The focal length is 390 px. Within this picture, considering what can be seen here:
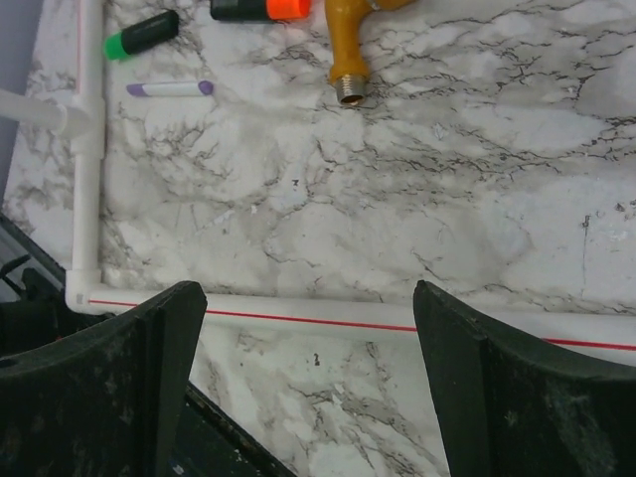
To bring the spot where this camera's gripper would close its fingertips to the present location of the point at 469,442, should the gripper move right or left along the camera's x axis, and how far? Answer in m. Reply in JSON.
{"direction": "right", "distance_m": 0.042}

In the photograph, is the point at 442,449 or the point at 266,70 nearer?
the point at 442,449

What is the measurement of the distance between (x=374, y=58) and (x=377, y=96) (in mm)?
29

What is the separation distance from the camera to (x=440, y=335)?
0.116 m

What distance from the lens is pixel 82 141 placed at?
1.417 feet

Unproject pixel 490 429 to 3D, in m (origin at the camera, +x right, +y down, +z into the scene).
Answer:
(0.036, 0.040, 0.082)

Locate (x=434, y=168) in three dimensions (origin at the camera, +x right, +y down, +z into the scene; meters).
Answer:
(0.073, -0.047, 0.251)

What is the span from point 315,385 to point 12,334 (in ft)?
1.211

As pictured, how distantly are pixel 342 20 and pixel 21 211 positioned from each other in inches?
21.56

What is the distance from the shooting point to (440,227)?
0.247 metres

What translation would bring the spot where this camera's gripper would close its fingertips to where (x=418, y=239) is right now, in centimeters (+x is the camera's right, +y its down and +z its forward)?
(7.0, -2.0, 10.6)

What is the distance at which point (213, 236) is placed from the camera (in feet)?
1.155

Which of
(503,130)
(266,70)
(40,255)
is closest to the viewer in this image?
(503,130)

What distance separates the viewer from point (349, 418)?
0.910 feet

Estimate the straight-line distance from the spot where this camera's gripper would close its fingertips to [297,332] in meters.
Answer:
0.162

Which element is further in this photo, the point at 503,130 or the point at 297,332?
the point at 297,332

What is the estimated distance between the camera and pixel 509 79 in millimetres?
229

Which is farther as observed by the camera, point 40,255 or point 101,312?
point 40,255

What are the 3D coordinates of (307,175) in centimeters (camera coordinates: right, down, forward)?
(-1.0, -5.1, 30.1)

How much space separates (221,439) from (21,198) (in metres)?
0.473

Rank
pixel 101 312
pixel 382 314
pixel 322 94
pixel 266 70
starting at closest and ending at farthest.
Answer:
pixel 382 314 → pixel 322 94 → pixel 266 70 → pixel 101 312

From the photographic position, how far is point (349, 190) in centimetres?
28.2

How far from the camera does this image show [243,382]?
0.329 m

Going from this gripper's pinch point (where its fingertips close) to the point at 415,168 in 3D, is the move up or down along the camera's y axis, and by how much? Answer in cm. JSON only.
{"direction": "up", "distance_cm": 6.8}

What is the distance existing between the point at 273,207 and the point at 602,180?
0.720ft

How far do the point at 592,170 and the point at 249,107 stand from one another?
255 mm

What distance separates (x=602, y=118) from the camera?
0.672ft
